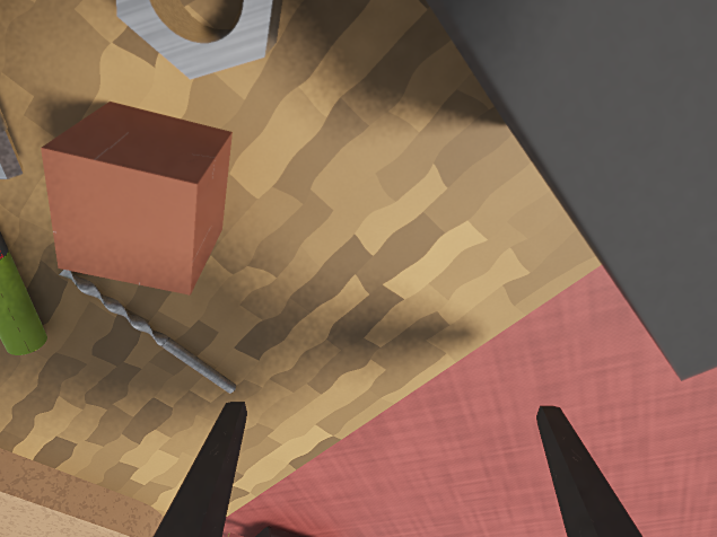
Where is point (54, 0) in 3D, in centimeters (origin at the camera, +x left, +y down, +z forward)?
(5.9, -5.2, 9.2)

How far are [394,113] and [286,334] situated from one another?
2.91 inches

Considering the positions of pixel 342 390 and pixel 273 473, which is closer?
pixel 342 390

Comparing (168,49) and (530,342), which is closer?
(168,49)

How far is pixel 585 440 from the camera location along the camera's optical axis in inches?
6.84

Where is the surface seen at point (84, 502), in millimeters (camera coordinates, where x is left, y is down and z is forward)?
(110, 94, 190)

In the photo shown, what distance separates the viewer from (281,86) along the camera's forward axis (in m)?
0.101

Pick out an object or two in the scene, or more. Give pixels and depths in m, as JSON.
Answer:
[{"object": "battery", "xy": [15, 307], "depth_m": 0.129}, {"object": "block", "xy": [137, 196], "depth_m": 0.087}]

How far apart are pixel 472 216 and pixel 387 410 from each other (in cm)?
8.1

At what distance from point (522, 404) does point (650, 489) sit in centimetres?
8.1

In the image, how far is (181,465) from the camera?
7.37 inches

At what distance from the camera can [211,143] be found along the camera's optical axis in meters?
0.100

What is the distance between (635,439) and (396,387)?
9.2 cm

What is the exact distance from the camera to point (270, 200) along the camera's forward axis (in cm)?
11.7

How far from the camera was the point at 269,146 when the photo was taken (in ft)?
0.357

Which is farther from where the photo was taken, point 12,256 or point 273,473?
point 273,473

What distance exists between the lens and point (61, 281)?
13.4 cm

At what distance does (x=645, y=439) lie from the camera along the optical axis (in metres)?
0.173
